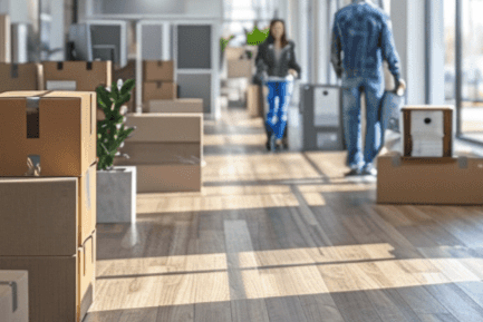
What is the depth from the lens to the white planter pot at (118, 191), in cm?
492.2
